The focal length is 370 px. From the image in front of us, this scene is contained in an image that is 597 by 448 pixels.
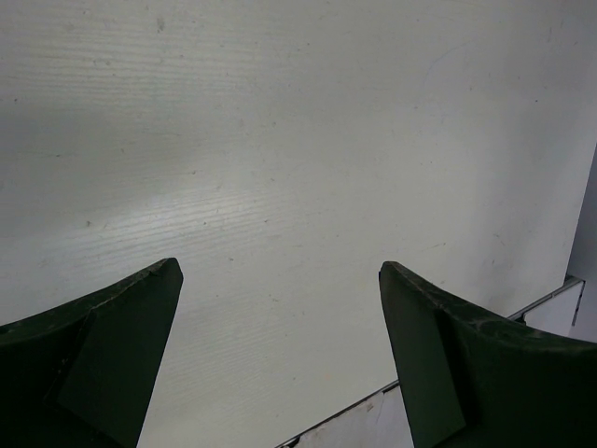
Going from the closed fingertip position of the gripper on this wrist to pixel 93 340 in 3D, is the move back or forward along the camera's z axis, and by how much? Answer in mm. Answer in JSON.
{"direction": "back", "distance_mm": 62}

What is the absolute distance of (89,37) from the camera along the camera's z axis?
184 mm

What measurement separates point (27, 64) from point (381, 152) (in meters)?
0.25

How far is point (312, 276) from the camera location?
30.8cm

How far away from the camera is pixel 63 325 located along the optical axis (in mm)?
81

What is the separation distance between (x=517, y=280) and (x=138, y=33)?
21.46 inches

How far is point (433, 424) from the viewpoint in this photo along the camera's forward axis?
0.310ft

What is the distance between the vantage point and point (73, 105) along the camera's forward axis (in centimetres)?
18.9

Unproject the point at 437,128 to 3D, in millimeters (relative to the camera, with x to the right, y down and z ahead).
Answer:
(136, -93, 340)

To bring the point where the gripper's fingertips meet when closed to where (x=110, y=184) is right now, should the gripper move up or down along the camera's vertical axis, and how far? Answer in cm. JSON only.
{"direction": "up", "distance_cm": 4.1}

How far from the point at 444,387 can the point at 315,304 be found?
23.4 cm

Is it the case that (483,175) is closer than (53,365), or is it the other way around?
(53,365)

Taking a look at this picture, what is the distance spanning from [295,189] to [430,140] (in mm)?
152

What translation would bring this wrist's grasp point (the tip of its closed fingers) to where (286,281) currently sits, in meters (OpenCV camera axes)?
(0.002, 0.026, 0.145)

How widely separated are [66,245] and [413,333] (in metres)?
0.19

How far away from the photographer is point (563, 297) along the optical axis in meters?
0.63

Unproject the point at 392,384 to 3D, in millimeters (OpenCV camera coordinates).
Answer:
(115, 178, 415)

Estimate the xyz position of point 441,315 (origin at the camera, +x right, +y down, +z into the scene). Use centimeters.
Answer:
(3.7, 2.2, 9.0)

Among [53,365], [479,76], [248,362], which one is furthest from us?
[479,76]

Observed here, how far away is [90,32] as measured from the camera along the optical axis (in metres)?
0.18

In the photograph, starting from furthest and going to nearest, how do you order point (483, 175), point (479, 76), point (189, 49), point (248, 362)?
1. point (483, 175)
2. point (479, 76)
3. point (248, 362)
4. point (189, 49)

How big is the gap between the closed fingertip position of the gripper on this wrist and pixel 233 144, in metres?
0.12

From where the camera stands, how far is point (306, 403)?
348mm

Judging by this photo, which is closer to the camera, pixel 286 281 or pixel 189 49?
pixel 189 49

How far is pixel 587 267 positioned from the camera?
0.63m

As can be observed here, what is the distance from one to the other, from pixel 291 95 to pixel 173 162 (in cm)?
9.3

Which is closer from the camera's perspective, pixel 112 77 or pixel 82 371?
pixel 82 371
